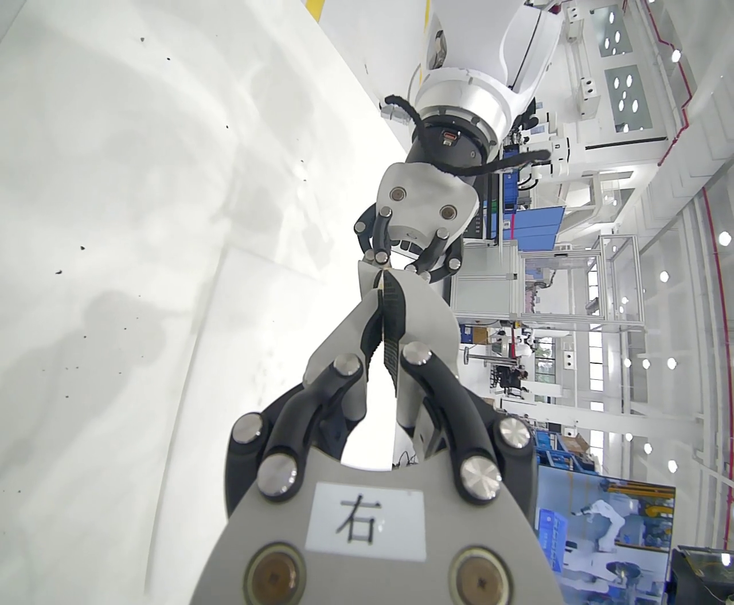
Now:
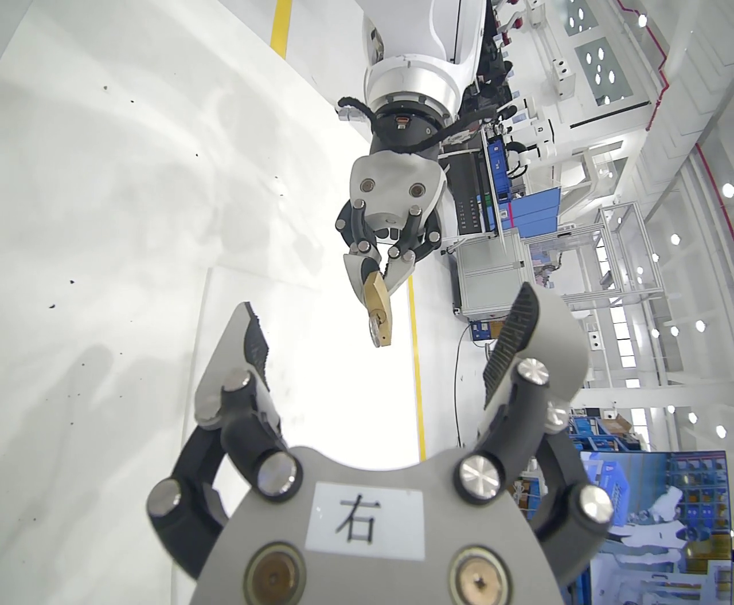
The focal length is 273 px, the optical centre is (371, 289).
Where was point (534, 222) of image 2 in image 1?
[532, 236]
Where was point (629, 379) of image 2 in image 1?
[594, 402]
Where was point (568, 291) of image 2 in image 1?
[553, 311]
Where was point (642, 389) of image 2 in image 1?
[605, 413]
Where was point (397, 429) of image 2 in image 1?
[376, 425]
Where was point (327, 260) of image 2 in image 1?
[336, 257]
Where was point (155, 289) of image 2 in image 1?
[166, 262]
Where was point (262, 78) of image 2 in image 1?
[300, 53]
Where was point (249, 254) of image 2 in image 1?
[262, 237]
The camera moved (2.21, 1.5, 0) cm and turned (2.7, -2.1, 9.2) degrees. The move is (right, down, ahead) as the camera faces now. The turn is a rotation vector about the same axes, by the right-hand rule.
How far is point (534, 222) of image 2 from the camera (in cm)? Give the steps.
Match in image 1: (532, 236)
Lens distortion: small
Corrected for the turn = (532, 236) rotated by (-2.7, 2.1, -9.2) degrees = (534, 222)
Disparity in x = 534 − 534 = 0 px, too small to triangulate
Depth ≈ 699.6 cm
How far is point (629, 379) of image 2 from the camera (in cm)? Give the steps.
Match in image 1: (594, 402)
Lens distortion: too large to triangulate
Depth ≈ 507.2 cm
